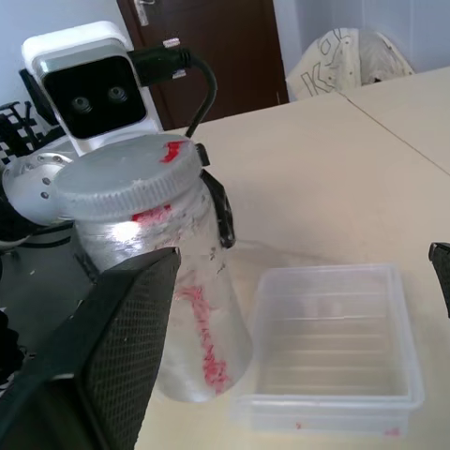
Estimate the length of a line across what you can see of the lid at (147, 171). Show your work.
Physical size ~ 4.9 cm
Edges: (55, 196), (199, 158)
Size in pixels = sqrt((199 - 55)**2 + (196 - 158)**2) = 149 px
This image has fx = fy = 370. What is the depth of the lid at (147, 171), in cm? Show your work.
Distance from the camera = focal length * physical size / size in pixels = 370 * 4.9 / 149 = 12.2 cm
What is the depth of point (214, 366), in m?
0.17
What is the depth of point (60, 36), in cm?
16.7
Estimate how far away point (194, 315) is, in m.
0.15
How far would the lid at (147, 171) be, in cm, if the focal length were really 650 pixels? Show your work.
Distance from the camera = focal length * physical size / size in pixels = 650 * 4.9 / 149 = 21.4 cm
